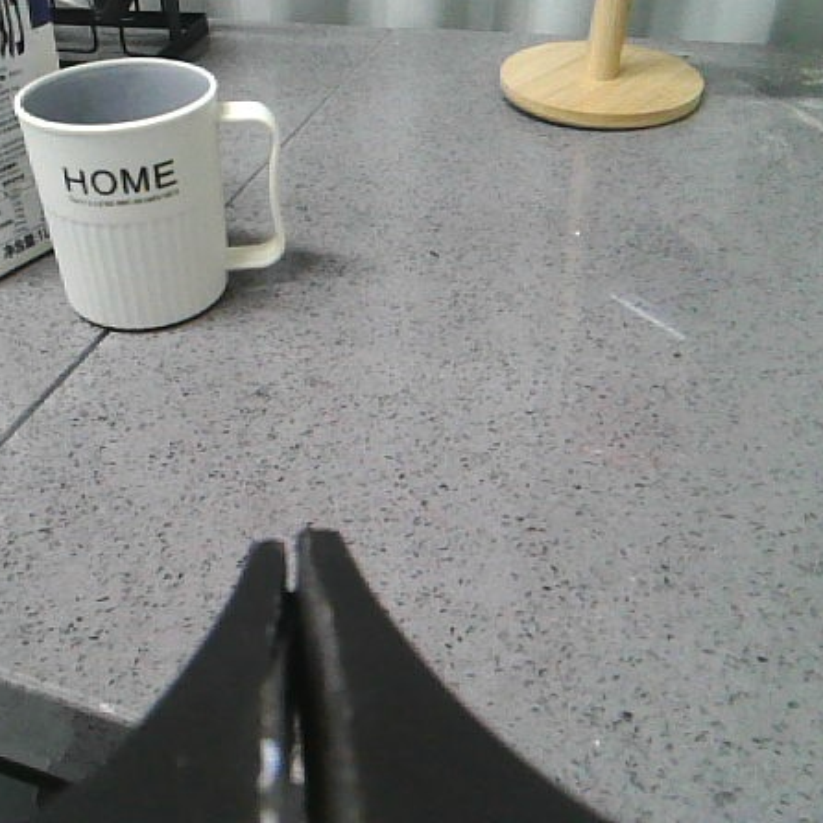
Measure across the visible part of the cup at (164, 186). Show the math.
True size: about 11.6 cm
Edge pixels: (130, 60), (199, 313)
Size in pixels = sqrt((199 - 130)^2 + (313 - 60)^2) = 262 px
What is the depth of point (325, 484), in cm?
32.0
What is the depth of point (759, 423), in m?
0.334
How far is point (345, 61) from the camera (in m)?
0.684
